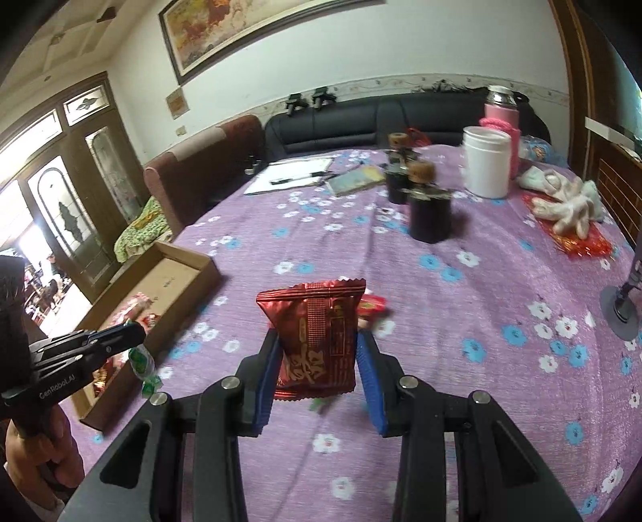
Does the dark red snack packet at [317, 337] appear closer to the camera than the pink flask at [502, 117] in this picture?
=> yes
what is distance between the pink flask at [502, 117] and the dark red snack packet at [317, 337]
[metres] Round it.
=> roughly 0.48 metres
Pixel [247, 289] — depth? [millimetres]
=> Pixel [247, 289] sits about 305 millimetres away.
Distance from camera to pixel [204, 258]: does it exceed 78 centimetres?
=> no
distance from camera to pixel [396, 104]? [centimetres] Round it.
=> About 111 centimetres.
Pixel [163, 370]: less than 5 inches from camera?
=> no
